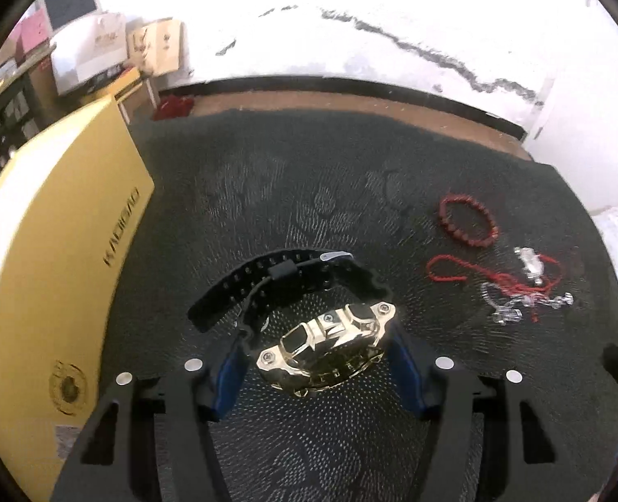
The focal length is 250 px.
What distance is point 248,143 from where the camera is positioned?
0.250 m

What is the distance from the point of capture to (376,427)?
12.0cm

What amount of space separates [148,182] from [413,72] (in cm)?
146.1

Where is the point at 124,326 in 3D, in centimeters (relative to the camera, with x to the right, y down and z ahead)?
(-14.0, 5.7, 14.5)

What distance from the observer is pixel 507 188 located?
0.234 metres

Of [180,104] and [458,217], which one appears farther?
[180,104]

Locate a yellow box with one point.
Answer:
(66, 248)

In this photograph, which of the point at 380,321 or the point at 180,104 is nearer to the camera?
the point at 380,321

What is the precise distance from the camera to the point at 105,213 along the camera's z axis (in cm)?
14.4

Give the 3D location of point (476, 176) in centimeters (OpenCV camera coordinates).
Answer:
(19.7, -8.8, 23.9)

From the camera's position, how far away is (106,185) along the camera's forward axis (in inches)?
5.55

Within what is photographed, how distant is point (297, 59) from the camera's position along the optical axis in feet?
3.534

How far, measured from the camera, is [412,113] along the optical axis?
1.163 meters

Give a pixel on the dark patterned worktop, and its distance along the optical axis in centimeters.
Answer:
[315,183], 21.8 centimeters

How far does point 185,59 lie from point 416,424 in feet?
5.676

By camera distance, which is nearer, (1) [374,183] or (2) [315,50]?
(1) [374,183]

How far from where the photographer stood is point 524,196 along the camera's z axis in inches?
9.09

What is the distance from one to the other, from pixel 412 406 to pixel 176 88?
178.6 cm

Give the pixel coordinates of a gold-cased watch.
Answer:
[328,352]

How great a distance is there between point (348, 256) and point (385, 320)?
0.039 meters
